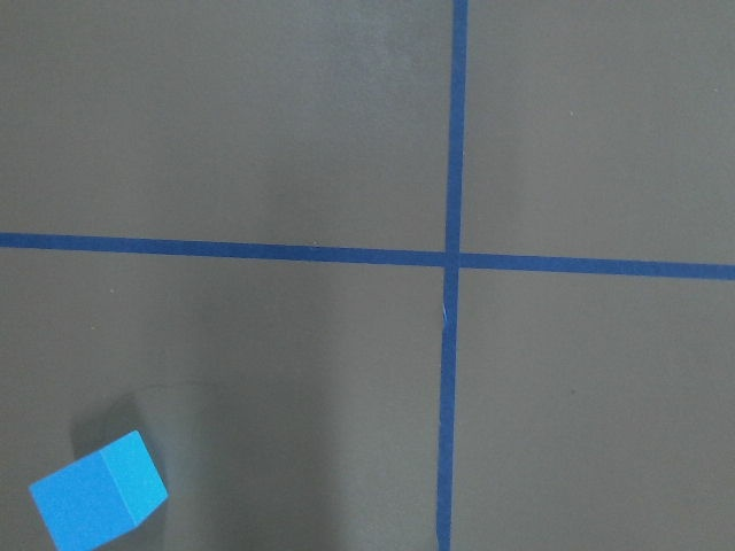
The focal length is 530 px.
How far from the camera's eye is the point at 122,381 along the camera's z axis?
14.27 inches

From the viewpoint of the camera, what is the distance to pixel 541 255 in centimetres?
36.6

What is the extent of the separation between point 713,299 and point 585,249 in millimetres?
95

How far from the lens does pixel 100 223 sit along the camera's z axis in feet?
1.200

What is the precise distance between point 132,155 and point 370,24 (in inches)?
7.44

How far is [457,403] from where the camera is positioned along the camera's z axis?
1.189 feet

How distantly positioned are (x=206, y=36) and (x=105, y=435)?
285 mm

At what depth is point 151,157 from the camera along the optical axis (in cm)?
36.7

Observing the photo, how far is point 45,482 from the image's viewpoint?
30.8cm

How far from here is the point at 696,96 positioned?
36.9 centimetres

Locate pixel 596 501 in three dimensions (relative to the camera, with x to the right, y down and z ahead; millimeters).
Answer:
(156, 156, 361)

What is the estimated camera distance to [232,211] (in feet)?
1.202

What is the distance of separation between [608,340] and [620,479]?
0.095 meters

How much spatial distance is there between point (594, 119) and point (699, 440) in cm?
23.3

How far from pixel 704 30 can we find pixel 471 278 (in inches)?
9.47

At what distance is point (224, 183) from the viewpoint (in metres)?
0.367

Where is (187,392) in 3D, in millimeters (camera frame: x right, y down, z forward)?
(-123, 81, 362)

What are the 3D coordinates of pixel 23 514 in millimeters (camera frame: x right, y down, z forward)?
(-235, 165, 360)
